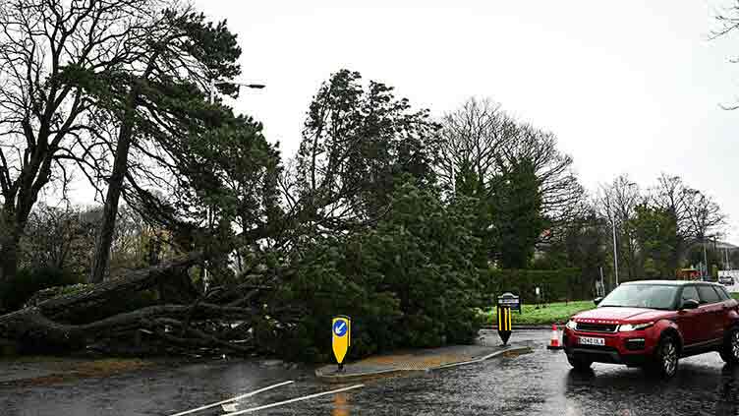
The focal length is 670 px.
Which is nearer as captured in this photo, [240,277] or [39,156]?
[240,277]

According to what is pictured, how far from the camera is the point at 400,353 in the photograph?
52.9 feet

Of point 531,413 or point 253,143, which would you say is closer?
point 531,413

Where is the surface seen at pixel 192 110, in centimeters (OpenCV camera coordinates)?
(-505, -277, 1914)

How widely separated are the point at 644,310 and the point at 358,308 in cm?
614

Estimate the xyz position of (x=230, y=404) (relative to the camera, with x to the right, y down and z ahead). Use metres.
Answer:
(-2.10, 2.96, 10.13)

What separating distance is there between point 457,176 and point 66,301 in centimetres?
3350

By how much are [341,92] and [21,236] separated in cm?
1074

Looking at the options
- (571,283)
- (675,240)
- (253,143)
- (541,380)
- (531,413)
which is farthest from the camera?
(675,240)

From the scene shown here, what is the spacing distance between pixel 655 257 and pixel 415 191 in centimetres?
4738

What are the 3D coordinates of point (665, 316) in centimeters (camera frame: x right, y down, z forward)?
(510, 186, 1157)

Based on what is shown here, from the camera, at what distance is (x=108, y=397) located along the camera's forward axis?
10969 mm

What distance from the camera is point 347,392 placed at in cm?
1088

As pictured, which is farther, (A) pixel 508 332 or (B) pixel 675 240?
(B) pixel 675 240

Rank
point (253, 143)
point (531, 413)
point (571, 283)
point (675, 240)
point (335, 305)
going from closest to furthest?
point (531, 413) < point (335, 305) < point (253, 143) < point (571, 283) < point (675, 240)

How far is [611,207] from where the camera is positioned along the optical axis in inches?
2667

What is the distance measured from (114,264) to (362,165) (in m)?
26.8

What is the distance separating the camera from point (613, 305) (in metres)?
12.6

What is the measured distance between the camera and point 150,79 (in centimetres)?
2077

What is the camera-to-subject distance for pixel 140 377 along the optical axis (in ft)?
44.5

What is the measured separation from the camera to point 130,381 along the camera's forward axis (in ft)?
42.7

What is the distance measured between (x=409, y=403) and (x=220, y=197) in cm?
939

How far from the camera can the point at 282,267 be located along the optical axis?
1595 cm
